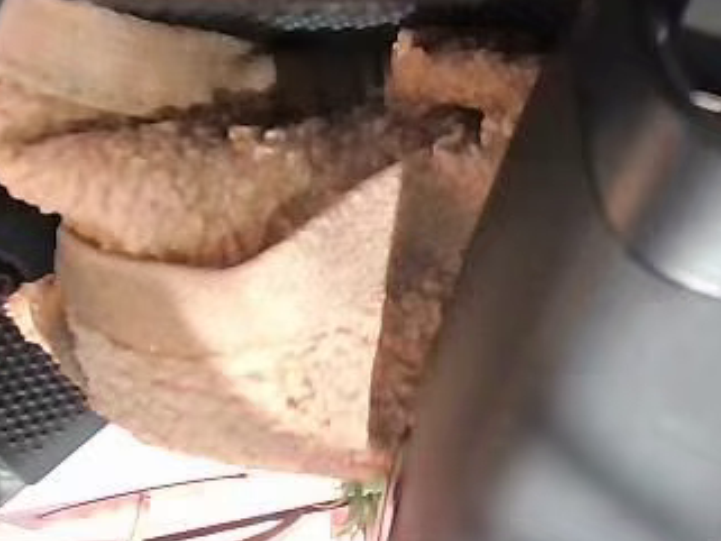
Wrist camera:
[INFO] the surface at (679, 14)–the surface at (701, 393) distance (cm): 3
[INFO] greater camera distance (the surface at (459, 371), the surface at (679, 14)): surface at (459, 371)
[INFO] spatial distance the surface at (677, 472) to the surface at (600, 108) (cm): 3
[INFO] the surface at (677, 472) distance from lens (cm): 6
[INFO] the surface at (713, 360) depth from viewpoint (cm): 5
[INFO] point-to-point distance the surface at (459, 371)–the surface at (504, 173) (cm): 2
